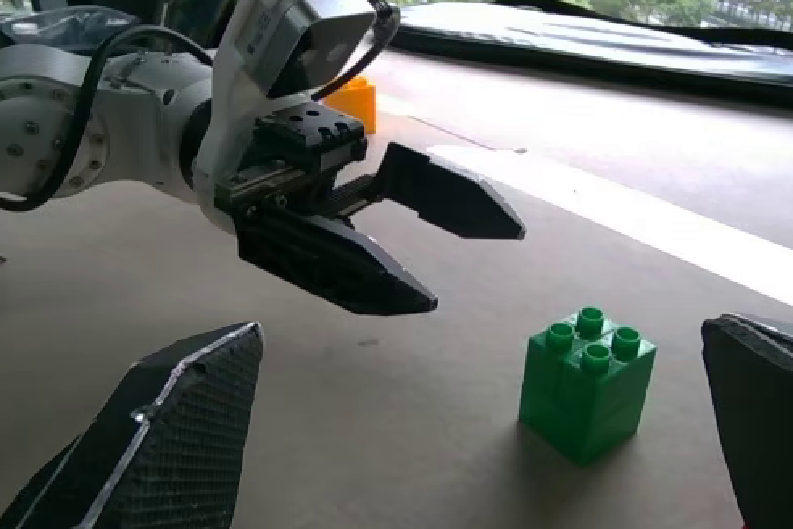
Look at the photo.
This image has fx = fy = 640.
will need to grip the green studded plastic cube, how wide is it Looks like 0.042 m.
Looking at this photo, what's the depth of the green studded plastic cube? The depth is 0.201 m.
